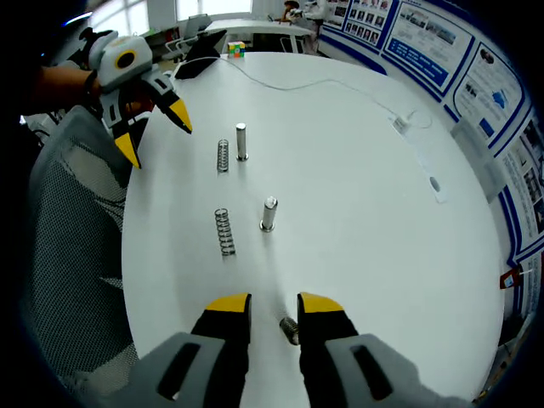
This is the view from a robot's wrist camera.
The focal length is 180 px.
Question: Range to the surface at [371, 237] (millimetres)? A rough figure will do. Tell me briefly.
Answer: Approximately 214mm.

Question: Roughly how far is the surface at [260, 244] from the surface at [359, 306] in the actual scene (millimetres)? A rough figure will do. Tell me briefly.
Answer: ~142mm

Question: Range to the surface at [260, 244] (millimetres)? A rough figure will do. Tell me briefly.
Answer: Estimated at 196mm.

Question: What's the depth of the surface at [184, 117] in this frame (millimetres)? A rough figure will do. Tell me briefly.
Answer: It's about 175mm away.

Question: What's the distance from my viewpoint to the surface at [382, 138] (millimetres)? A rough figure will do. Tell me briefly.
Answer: Close to 315mm.

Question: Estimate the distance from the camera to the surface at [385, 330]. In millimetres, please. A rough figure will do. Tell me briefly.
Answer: I'd say 159mm.

